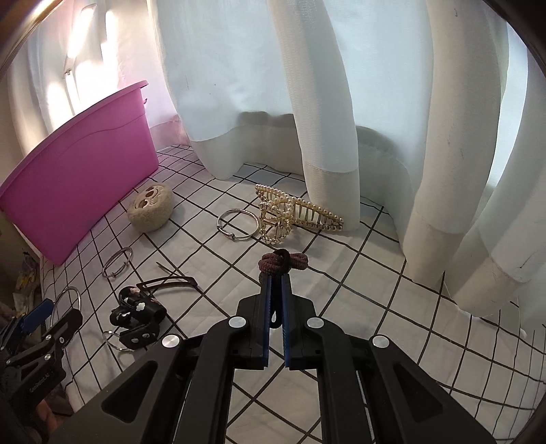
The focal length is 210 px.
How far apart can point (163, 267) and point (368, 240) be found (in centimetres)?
21.8

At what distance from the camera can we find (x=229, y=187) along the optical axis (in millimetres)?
287

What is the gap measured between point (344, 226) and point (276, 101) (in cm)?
18.5

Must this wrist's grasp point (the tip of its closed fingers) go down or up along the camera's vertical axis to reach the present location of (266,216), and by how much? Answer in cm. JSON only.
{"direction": "up", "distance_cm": 5.4}

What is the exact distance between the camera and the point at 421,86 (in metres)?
0.110

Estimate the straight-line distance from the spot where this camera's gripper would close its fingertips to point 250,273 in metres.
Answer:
0.065

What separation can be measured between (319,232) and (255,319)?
150mm

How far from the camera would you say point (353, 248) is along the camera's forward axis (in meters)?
0.196

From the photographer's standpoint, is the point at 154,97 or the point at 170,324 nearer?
the point at 170,324

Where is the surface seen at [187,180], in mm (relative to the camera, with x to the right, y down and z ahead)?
(-145, -88, 321)

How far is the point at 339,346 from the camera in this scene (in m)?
0.062

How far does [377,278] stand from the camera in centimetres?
17.1

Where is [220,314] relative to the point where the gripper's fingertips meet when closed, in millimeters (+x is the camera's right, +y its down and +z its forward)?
(-47, 32, 35)

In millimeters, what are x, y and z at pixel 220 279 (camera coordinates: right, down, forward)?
(-50, 43, 188)

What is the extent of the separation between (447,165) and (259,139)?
264 millimetres

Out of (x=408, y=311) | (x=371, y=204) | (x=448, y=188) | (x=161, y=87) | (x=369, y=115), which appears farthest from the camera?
(x=161, y=87)

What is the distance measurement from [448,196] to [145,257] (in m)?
0.297

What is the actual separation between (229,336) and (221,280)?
12.4 centimetres

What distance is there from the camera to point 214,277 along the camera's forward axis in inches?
7.50

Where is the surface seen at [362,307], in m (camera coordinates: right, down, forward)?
(0.073, 0.062, 0.155)

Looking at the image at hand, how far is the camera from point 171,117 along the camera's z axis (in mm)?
398

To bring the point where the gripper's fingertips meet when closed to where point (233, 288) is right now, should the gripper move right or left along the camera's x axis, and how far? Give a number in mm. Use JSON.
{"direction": "left", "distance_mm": 37}

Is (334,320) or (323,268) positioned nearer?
(334,320)

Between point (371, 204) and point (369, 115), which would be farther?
point (371, 204)

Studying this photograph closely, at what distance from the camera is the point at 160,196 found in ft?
0.768

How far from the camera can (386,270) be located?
6.91 inches

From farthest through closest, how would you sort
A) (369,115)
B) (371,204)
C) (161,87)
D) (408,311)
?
1. (161,87)
2. (371,204)
3. (369,115)
4. (408,311)
